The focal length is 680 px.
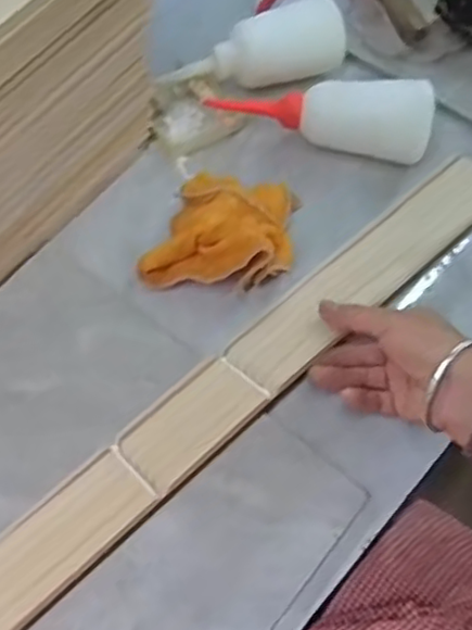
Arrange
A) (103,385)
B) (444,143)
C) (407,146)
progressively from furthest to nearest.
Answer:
(444,143)
(407,146)
(103,385)

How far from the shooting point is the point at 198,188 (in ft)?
1.73

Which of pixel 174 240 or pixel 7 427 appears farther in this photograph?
pixel 174 240

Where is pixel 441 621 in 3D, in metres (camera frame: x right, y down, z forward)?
(0.130, 0.196, 0.440)

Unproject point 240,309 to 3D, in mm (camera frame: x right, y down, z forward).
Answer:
(3, -4, 517)

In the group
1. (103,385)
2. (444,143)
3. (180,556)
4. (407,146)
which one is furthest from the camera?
(444,143)

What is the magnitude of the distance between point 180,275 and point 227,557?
211 mm

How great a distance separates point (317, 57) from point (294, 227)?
0.18 metres

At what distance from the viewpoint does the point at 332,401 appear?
484 millimetres

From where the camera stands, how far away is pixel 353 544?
17.57 inches

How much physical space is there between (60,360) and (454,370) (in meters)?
0.27

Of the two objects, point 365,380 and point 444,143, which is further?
point 444,143

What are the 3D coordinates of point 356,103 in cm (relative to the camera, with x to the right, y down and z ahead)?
(9.6, -16.9, 55.9)

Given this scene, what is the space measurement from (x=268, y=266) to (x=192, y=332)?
0.244 ft

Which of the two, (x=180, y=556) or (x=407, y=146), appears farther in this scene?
(x=407, y=146)

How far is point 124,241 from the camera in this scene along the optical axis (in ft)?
1.79

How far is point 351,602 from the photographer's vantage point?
486 mm

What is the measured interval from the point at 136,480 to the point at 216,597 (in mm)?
88

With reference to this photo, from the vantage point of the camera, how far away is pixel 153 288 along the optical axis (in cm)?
51.7

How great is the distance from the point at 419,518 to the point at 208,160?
1.146ft

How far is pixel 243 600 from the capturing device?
0.42 meters

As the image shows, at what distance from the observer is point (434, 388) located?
1.385 ft

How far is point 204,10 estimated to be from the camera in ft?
2.07
